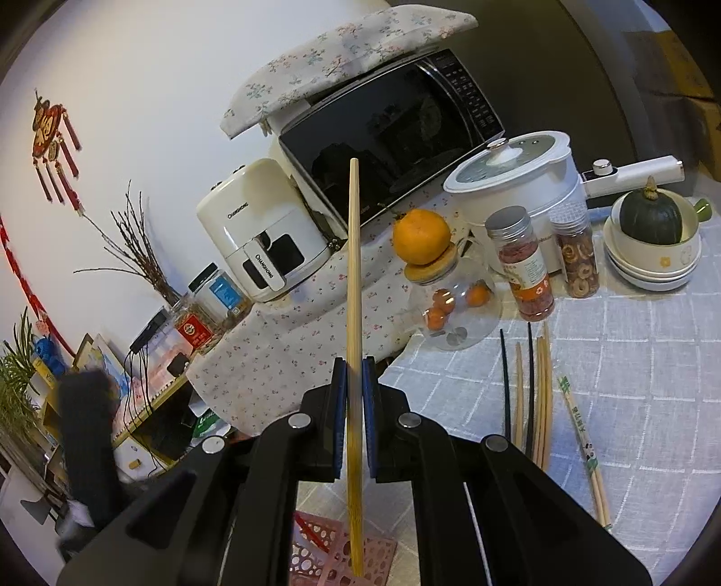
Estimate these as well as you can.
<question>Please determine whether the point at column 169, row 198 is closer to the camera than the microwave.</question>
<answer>no</answer>
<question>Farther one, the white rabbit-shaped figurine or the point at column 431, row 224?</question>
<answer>I don't see a white rabbit-shaped figurine.</answer>
